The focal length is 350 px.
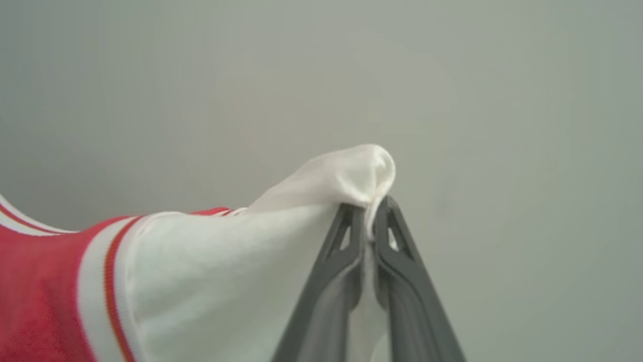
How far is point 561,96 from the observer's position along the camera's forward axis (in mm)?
306

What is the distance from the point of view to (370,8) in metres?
0.313

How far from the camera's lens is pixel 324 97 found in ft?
1.105

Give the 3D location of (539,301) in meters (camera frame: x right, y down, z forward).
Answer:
(0.230, 0.128, 0.353)

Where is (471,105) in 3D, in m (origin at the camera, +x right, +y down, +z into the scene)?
(0.141, -0.071, 0.319)

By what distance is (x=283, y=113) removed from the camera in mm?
350

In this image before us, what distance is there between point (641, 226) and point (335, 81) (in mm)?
340

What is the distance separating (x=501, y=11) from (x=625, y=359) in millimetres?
398

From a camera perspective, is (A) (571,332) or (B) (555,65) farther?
(A) (571,332)

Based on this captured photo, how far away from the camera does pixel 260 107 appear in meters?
0.353

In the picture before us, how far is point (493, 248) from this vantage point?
348 millimetres

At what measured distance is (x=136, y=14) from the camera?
36.3 cm

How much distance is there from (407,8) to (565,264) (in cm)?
29.8

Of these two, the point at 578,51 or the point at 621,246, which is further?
the point at 621,246

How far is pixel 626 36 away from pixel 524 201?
17.6 centimetres

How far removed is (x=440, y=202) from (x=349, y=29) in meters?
0.188

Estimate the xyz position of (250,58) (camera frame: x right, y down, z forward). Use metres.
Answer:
(-0.067, -0.117, 0.343)

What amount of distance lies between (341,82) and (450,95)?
103mm

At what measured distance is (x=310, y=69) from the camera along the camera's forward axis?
0.333m

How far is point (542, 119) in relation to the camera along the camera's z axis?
12.31 inches
